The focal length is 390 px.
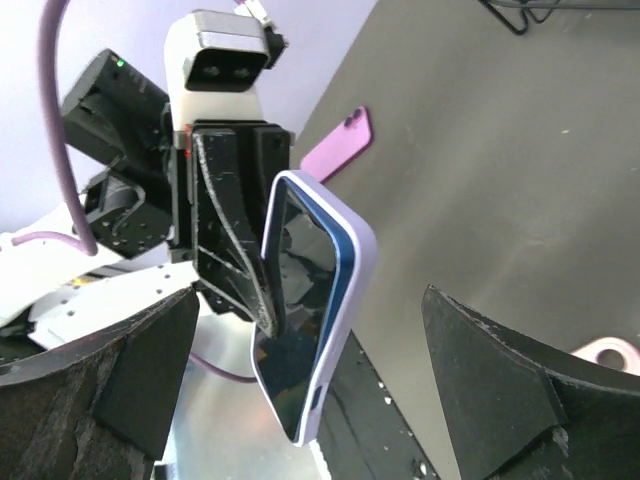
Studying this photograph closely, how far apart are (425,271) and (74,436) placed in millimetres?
359

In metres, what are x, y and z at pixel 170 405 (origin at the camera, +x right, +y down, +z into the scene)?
(-0.047, 0.051, 0.122)

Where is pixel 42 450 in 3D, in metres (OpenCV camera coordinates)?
(-0.047, 0.035, 0.066)

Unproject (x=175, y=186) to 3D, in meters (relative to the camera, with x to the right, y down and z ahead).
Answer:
(-0.093, -0.037, 0.252)

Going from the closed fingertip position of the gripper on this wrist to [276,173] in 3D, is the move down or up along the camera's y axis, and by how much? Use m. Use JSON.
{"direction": "up", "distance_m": 0.064}

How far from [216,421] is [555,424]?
25.69 inches

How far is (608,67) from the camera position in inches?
12.28

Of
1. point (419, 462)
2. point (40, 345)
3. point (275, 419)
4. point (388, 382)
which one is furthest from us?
point (275, 419)

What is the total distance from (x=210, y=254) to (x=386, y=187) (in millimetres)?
280

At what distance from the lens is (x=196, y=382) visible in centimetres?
72.0

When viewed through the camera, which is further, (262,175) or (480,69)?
(480,69)

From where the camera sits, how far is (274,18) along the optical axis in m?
0.596

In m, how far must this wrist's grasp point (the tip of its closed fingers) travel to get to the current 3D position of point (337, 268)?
0.018

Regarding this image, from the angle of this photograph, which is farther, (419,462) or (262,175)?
(419,462)

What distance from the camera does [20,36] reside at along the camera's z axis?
0.519 meters

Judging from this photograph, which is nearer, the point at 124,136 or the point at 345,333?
the point at 345,333

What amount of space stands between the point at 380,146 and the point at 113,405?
463mm

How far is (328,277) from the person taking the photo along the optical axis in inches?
6.62

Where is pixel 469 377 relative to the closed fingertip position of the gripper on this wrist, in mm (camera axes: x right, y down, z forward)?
(43, 15, -46)

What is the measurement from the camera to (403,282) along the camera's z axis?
1.367 ft

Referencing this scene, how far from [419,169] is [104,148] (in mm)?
312

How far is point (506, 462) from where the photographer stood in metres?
0.084

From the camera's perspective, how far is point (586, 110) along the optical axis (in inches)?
12.45

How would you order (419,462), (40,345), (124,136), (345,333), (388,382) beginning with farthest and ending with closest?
(40,345)
(388,382)
(419,462)
(124,136)
(345,333)

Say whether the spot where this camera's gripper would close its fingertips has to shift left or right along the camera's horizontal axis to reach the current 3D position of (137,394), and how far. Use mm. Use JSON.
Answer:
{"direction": "left", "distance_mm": 43}

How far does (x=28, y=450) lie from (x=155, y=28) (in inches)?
24.74

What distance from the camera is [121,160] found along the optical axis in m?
0.294
